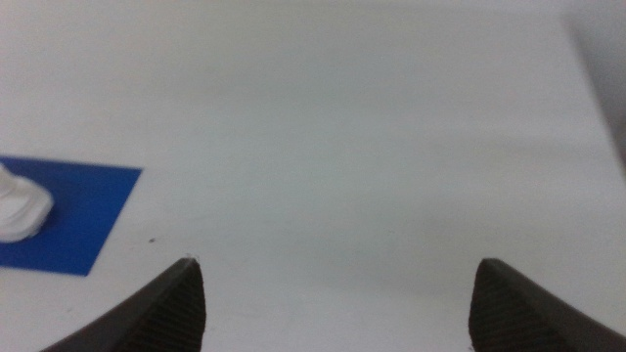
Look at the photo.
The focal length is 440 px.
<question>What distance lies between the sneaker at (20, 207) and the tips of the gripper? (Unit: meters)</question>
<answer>Approx. 0.295 meters.</answer>
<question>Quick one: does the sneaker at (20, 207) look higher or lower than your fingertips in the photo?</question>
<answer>Higher.</answer>
